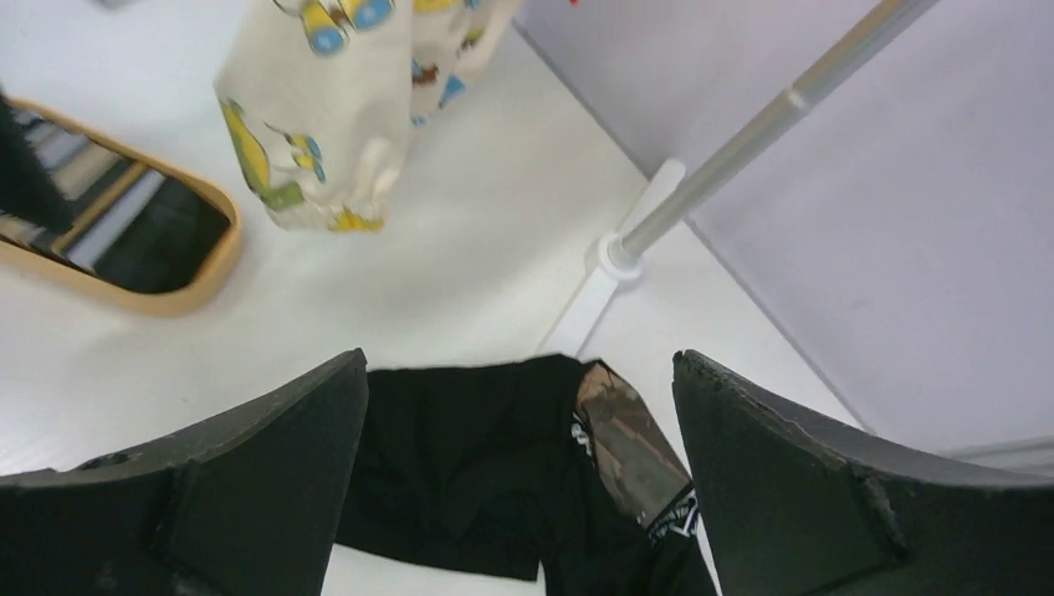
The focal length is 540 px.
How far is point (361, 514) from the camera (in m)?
0.38
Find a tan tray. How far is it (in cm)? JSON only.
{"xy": [159, 304], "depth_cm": 35.9}
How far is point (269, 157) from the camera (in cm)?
29.2
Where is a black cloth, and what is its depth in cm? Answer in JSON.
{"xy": [481, 499], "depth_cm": 39.0}
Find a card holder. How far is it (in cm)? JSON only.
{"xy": [144, 253], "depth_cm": 36.0}
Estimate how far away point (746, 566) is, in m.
0.10
